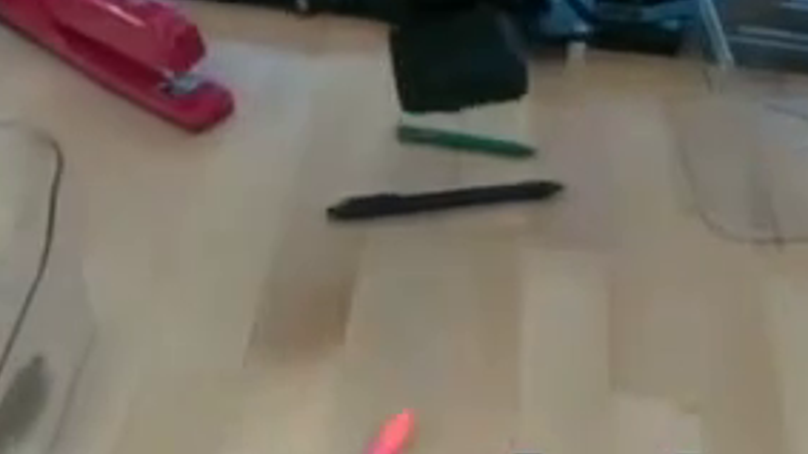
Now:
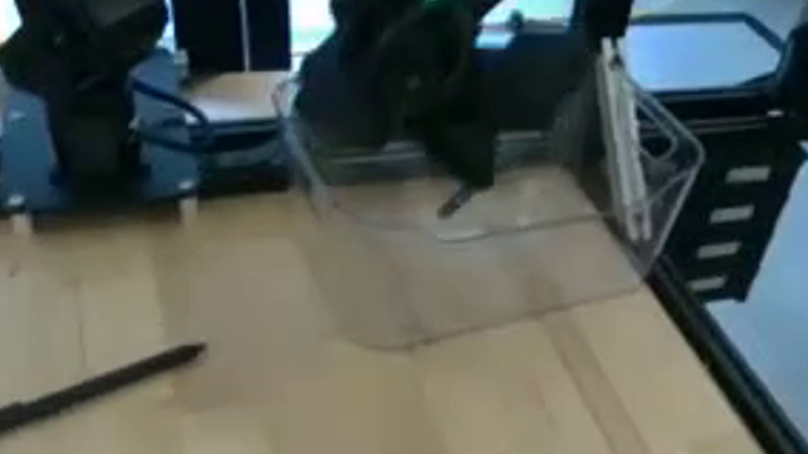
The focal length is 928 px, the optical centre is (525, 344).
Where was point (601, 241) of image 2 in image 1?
out of view
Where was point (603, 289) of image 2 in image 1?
out of view
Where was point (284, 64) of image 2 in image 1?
out of view
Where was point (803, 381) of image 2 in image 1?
out of view
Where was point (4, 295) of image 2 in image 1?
hidden
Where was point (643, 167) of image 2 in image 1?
out of view
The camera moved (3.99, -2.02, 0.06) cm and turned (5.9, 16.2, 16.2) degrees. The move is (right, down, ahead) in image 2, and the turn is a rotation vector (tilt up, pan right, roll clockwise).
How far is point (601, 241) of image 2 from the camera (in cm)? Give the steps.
Match in image 1: out of view, so can't triangulate
Depth ~ 63.7 cm
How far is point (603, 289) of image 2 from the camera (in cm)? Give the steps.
Match in image 1: out of view, so can't triangulate
Depth ~ 66.2 cm
